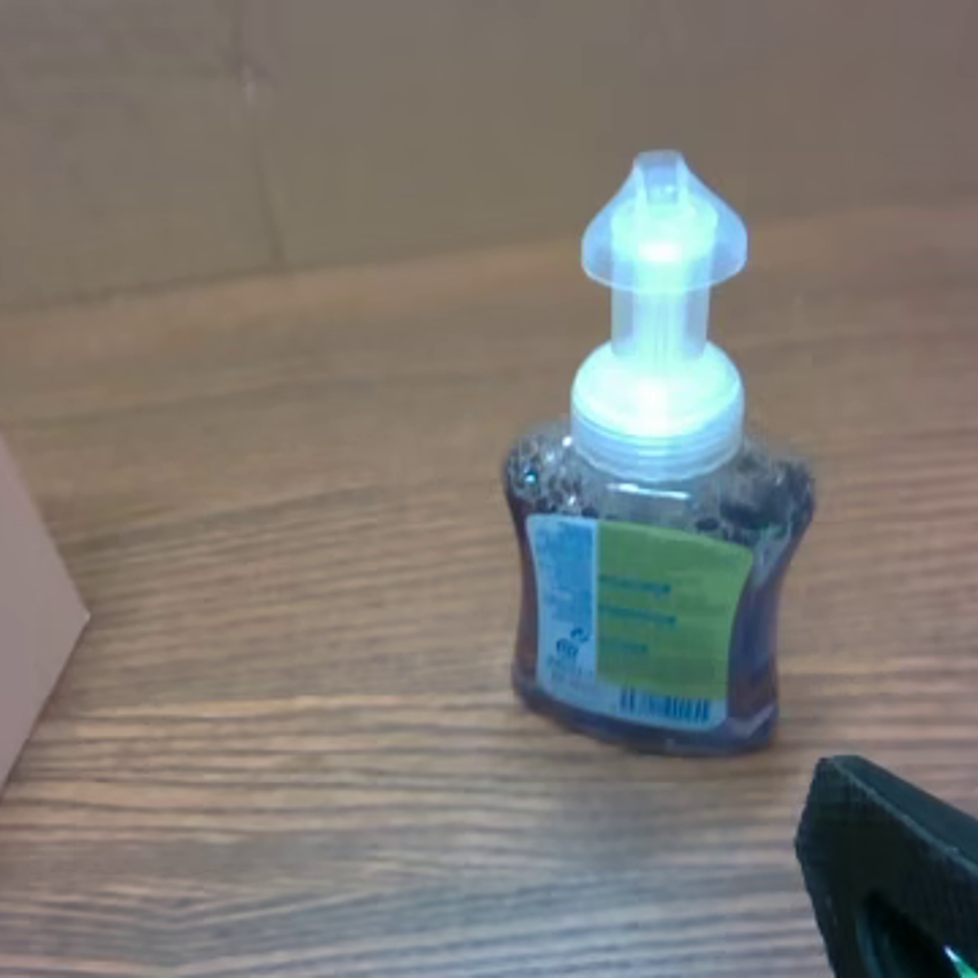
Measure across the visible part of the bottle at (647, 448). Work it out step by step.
Real size: about 7.2 cm
Edge pixels: (538, 429), (810, 478)
Size in the image = sqrt((810 - 538)^2 + (478 - 429)^2) = 276 px
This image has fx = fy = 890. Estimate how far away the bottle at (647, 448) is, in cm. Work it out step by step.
Distance from the camera = focal length * real size / size in the image = 890 * 7.2 / 276 = 23.2 cm
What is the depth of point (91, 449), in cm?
47.2
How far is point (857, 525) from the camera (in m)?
0.345
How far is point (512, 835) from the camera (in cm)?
26.4
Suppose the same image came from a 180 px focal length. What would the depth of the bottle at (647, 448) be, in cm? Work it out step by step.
Distance from the camera = focal length * real size / size in the image = 180 * 7.2 / 276 = 4.7 cm
